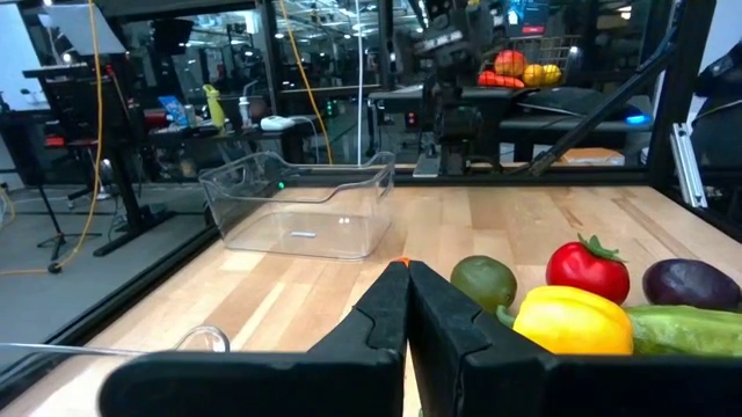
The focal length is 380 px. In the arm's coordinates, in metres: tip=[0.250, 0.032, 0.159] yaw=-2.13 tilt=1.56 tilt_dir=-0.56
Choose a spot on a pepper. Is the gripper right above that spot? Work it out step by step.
Pepper: pixel (570, 321)
Going straight down, the gripper lands: below the picture
Error right in the picture ≈ 0.119 m
Error up in the picture ≈ 0.118 m
Picture right, in the arm's axes = (cos(yaw), sin(yaw)) = (cos(-2.13), sin(-2.13)) = (-0.531, -0.848)
Picture up, in the arm's axes = (-sin(yaw), cos(yaw)) = (0.848, -0.531)
Move = error right × picture right + error up × picture up = 0.119 × (-0.531, -0.848) + 0.118 × (0.848, -0.531) = (0.037, -0.164) m
New position = tip + move = (0.250, 0.032) + (0.037, -0.164) = (0.287, -0.132) m
Distance to move = √(0.037² + (-0.164)²) = 0.168 m
Lined up (within 0.02 m)? 0.168 ≥ 0.02, so no
